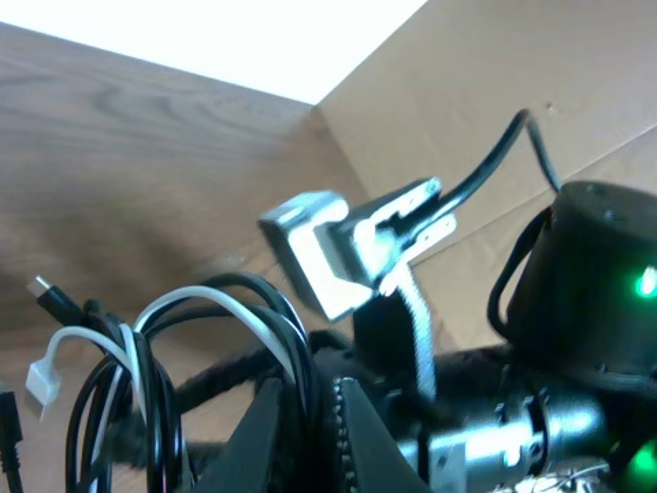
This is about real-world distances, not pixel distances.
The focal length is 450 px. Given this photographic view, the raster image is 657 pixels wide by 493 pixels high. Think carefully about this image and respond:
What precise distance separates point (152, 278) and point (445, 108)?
2.103 ft

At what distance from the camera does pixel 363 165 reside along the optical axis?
0.936 metres

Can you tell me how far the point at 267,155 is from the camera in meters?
0.702

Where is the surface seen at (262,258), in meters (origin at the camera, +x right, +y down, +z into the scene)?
(-0.085, 0.015, 0.563)

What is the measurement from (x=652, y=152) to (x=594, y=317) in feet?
2.339

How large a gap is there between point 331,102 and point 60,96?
23.69 inches

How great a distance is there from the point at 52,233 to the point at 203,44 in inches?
14.84

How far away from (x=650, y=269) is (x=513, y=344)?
0.056 m

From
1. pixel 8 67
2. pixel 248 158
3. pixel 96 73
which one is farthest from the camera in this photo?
pixel 248 158

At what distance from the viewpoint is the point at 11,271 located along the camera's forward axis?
322 mm

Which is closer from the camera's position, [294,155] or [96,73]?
[96,73]

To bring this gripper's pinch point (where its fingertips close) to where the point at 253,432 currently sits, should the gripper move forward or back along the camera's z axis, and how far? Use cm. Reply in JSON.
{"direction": "back", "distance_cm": 2.5}

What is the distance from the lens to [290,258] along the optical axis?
137 millimetres

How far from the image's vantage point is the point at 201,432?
1.238 ft

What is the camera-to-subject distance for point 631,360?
0.151 metres

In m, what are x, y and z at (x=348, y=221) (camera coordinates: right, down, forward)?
(0.006, -0.008, 0.140)

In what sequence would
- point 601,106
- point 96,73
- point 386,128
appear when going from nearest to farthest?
point 96,73, point 601,106, point 386,128

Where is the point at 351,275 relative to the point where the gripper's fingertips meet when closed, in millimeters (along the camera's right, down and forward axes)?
(11, -24, 48)

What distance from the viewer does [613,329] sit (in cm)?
14.6

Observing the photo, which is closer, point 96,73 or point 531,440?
point 531,440

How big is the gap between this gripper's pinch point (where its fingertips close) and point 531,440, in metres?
0.102

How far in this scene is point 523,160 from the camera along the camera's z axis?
2.583ft

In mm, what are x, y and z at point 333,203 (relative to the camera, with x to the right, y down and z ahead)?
(1, -14, 140)

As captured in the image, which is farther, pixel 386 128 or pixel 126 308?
pixel 386 128

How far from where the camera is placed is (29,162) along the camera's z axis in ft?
1.236

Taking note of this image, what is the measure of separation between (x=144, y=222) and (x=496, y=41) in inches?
26.52

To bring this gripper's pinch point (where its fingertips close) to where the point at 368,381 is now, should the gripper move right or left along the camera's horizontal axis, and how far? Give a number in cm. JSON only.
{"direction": "right", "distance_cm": 1.8}
